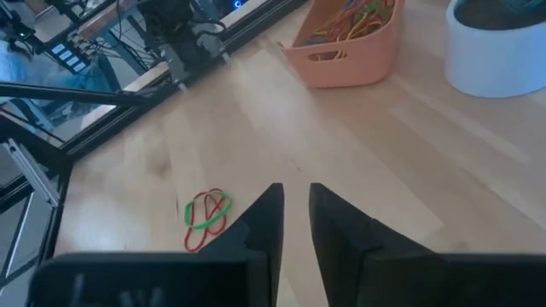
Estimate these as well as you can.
Horizontal direction the white plant pot at <496, 59> must be moved in the image to align with the gripper: left.
Gripper direction (vertical, image) to get closer to the shallow orange plastic bin at <359, 69>: up.
The gripper backs away from the shallow orange plastic bin at <359, 69> by moving to the left.
The vertical direction in the image that takes the gripper away from the white plant pot at <496, 59> is down.
